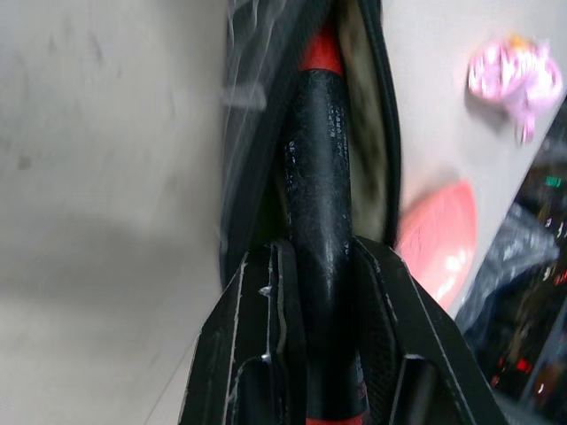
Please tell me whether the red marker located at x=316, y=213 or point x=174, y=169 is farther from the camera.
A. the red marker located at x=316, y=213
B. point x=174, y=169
B. point x=174, y=169

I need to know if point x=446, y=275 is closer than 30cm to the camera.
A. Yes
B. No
B. No

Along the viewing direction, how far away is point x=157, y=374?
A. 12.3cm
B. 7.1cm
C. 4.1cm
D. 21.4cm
D. 21.4cm

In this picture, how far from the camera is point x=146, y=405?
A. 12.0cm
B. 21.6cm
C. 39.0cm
B. 21.6cm

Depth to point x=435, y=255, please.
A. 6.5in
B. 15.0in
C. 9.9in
B. 15.0in

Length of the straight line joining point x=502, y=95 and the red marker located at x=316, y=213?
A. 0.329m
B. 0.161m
A. 0.329m

